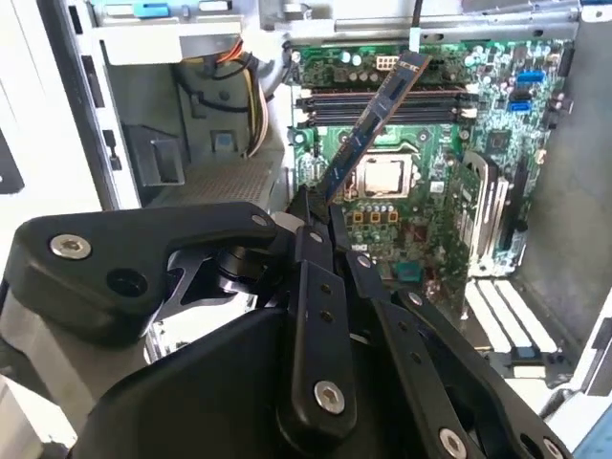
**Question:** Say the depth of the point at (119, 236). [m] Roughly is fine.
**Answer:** It's about 0.08 meters away.

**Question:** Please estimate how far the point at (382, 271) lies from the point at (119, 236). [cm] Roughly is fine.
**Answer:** Best guess: 38 centimeters.

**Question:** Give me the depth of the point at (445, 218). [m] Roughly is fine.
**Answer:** It's roughly 0.40 meters from the lens.

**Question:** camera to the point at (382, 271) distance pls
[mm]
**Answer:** Around 430 millimeters.

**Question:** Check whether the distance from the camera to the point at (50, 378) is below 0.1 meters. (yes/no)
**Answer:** Yes

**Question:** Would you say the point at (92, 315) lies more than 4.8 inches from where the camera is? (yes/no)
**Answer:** No

